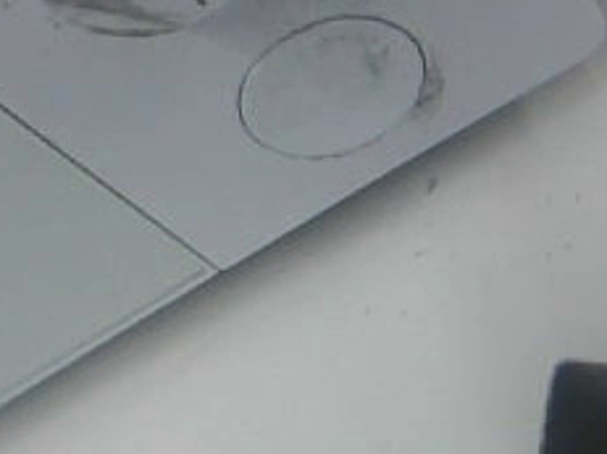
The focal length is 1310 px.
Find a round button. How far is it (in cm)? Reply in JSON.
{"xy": [337, 87], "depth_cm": 24.2}
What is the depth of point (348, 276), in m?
0.277
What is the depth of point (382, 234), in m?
0.277
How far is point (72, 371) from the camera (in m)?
0.311
